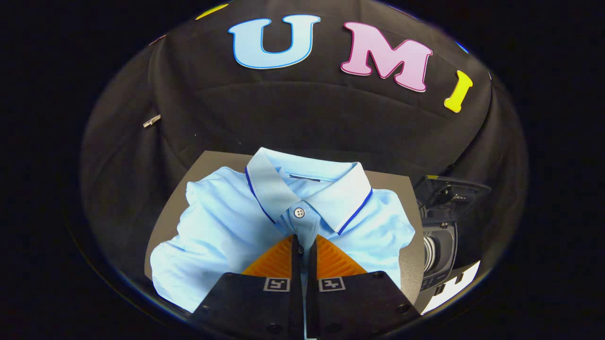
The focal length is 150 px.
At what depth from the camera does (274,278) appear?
6.6 cm

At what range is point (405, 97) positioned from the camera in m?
0.466

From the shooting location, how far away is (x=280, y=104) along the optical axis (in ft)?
1.866

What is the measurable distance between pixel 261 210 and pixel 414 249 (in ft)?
0.638

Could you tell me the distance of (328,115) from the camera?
605mm

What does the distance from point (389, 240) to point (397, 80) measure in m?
0.641

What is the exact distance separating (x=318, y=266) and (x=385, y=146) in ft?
2.493

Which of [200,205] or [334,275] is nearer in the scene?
[334,275]

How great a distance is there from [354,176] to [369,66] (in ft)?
1.767

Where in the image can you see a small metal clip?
(151, 121)

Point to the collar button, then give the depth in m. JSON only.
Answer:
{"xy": [298, 213], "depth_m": 0.142}

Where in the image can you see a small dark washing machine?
(442, 246)

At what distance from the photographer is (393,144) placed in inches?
26.52

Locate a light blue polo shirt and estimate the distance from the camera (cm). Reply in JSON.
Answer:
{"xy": [222, 222], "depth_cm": 13.5}

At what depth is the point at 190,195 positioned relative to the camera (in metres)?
0.145

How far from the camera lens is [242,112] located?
597 millimetres

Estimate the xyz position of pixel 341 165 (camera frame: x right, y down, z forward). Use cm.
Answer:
(4.8, -1.6, 20.6)

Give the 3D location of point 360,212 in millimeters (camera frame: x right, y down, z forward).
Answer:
(59, 45, 157)

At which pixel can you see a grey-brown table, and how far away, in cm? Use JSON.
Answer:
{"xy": [210, 163], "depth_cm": 23.1}

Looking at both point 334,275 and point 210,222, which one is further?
point 210,222

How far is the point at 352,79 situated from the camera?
0.455 meters
